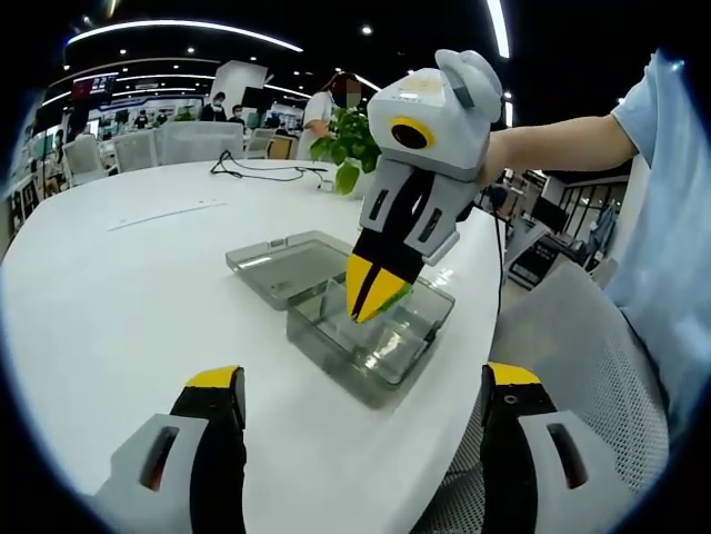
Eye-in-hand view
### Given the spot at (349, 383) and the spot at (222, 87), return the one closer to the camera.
The spot at (349, 383).

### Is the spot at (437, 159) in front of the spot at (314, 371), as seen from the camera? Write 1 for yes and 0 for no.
1

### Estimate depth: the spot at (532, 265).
About 2.437 meters.

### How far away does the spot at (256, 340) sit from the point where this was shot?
About 0.195 meters.

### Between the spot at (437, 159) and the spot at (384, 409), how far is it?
About 0.194 meters.

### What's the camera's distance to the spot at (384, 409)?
About 0.170 meters.

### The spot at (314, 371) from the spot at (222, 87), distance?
About 5.792 meters.

